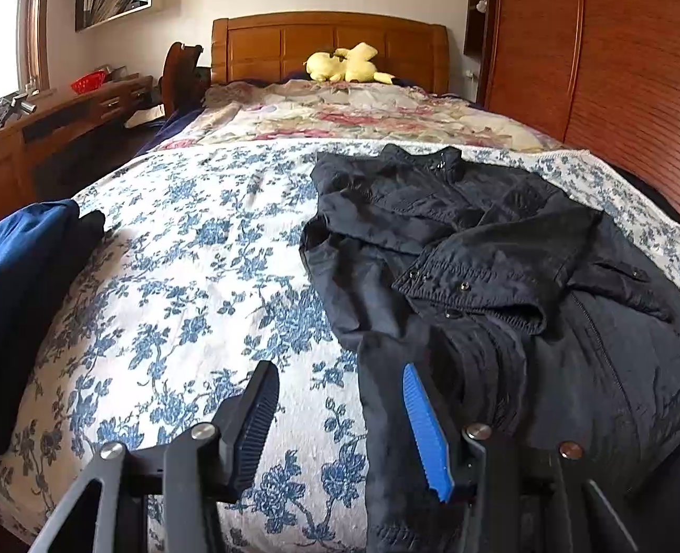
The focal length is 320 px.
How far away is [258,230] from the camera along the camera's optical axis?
390 millimetres

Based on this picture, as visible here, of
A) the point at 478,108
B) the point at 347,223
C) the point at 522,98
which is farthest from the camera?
the point at 478,108

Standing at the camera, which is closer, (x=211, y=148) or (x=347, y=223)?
(x=347, y=223)

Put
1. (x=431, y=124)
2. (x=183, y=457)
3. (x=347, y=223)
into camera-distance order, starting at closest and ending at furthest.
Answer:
(x=183, y=457)
(x=347, y=223)
(x=431, y=124)

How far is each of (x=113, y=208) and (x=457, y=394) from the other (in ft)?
1.89

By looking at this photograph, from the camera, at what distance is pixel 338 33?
1498mm

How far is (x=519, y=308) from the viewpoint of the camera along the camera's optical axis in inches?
9.11

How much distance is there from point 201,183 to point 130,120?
1.24m

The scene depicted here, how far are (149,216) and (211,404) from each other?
369 mm

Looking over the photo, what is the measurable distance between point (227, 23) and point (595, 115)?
190.9 cm

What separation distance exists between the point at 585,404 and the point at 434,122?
3.615ft

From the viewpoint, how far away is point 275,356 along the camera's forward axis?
22.3 cm

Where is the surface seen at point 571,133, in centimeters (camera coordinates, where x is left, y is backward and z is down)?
(-92.3, -95.4, -58.5)

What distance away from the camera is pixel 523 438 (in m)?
0.15

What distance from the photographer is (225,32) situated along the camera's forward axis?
1391mm

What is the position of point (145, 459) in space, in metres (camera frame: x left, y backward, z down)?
(0.051, -0.063, 0.047)

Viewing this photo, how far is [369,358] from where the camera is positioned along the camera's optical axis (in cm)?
16.2

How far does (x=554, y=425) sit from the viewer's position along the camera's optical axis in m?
0.15

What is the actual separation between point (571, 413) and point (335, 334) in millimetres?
182

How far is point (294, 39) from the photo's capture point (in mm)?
1480

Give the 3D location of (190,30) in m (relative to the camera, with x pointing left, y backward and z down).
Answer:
(0.907, -1.375, -1.499)

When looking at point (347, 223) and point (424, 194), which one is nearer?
point (347, 223)

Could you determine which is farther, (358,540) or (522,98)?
(522,98)
